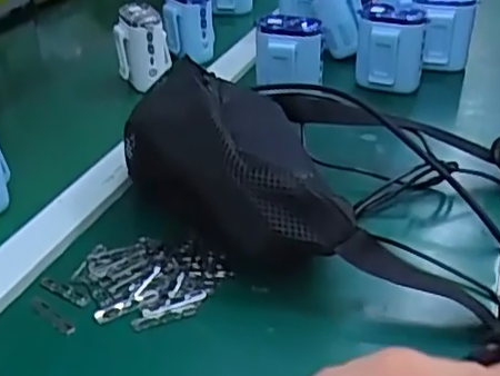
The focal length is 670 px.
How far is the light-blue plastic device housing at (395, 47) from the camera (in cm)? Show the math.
Edges: (388, 3), (388, 92)
Actual size ~ 9.3 cm
Apparent size = 92 - 3 = 89 px
Depth = focal length * actual size / apparent size = 670 * 9.3 / 89 = 70.0 cm
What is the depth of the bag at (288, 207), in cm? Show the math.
Edges: (171, 67), (493, 326)
Actual size ~ 31.3 cm
Apparent size = sqrt((493 - 171)**2 + (326 - 67)**2) = 413 px
Depth = focal length * actual size / apparent size = 670 * 31.3 / 413 = 50.8 cm
